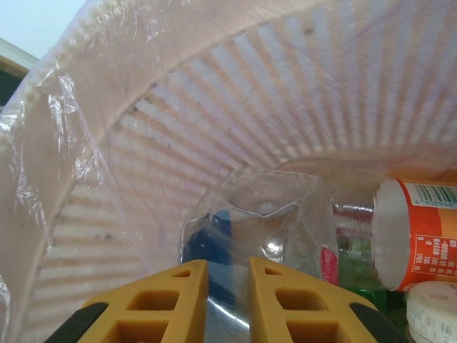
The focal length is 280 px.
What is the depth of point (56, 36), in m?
0.47
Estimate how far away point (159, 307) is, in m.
0.07
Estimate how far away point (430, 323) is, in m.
0.10
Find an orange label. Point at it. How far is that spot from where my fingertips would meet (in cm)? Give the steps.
Where the fingertips would meet: pixel (228, 271), depth ≈ 9.4 cm
Orange label: pixel (432, 203), depth ≈ 12.3 cm
Ahead = object depth − fingertip depth = 12.3 − 9.4 = 2.9 cm
Right of the fingertips ≈ 9.0 cm
Down from the fingertips ≈ -1.9 cm
Distance = √(ahead² + right² + down²) = √(2.9² + 9.0² + (-1.9)²) = 9.6 cm
